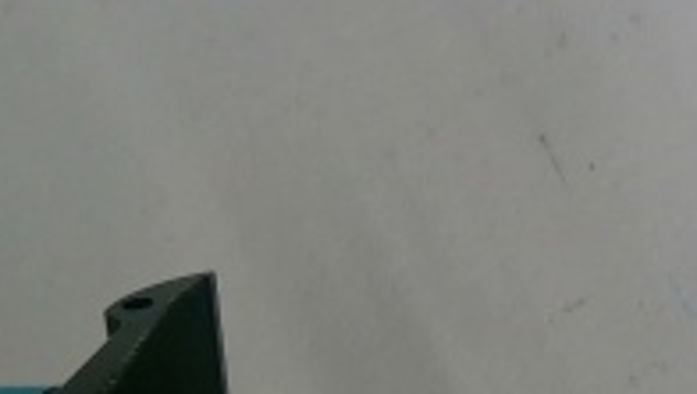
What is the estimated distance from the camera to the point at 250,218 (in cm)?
19.9

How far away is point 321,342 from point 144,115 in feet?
0.234

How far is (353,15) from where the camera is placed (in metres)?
0.204

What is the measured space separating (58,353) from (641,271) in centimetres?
15.2

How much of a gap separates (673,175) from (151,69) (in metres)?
0.140

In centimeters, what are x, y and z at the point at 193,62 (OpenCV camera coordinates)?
(-3.7, -3.3, 20.1)

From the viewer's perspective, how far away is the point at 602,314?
0.664 ft

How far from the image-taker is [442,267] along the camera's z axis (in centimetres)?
20.1

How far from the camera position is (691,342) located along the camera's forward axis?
0.203 meters

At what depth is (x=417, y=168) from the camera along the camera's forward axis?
7.97 inches

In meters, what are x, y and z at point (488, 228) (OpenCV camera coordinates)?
(0.037, 0.009, 0.202)

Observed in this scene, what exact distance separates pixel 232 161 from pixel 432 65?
0.057 meters

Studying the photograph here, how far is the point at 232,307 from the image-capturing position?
0.198m

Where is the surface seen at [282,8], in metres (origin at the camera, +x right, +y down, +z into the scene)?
(-0.016, -0.047, 0.203)

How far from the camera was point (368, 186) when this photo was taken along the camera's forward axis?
0.202 meters

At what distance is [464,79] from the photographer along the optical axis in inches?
8.06

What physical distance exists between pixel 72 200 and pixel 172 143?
0.090 feet

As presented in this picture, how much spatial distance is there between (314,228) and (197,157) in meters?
0.034
